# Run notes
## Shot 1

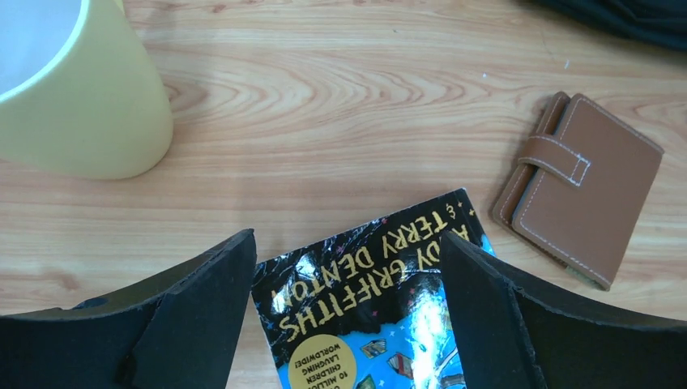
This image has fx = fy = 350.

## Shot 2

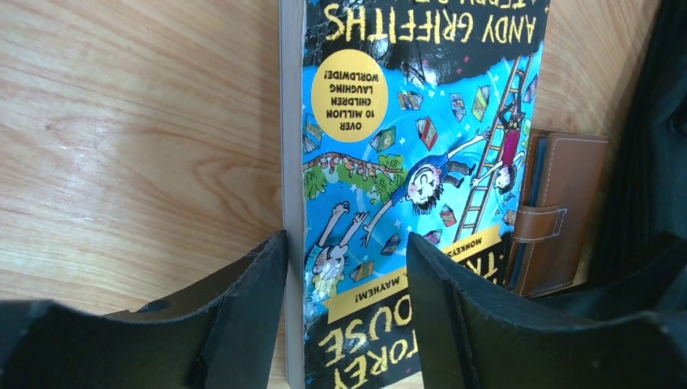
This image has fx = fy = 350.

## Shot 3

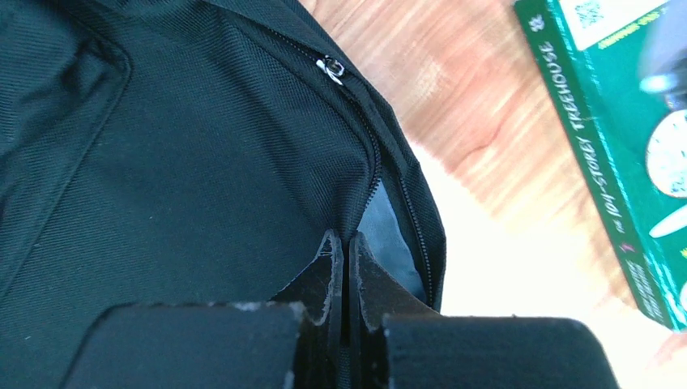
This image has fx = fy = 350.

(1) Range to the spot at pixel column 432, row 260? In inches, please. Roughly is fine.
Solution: 7 in
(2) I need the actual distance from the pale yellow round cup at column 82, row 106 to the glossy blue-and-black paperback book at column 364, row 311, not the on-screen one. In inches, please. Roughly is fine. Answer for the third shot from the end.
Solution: 6 in
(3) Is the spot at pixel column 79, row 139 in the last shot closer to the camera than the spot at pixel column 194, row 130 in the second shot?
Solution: no
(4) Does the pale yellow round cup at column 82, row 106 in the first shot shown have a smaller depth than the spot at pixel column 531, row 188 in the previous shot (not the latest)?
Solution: yes
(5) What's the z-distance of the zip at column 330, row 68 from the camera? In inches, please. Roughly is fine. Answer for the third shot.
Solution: 6 in
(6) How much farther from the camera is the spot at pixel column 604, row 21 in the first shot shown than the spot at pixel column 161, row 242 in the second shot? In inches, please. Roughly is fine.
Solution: 4 in
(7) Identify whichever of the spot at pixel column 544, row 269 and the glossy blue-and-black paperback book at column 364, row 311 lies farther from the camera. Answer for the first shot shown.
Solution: the spot at pixel column 544, row 269
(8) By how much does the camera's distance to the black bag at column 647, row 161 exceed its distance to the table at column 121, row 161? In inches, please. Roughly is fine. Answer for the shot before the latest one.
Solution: 4 in
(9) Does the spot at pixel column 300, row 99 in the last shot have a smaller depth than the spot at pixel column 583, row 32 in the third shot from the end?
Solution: yes
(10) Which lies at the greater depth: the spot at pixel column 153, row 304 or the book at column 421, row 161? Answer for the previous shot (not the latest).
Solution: the book at column 421, row 161
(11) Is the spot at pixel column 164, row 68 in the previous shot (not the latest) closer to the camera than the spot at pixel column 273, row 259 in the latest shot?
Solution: yes
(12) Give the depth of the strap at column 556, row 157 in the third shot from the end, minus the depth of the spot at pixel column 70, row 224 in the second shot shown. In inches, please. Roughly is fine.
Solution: 3 in
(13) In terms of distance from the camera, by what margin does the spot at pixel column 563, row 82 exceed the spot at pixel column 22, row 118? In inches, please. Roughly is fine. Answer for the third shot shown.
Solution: 1 in
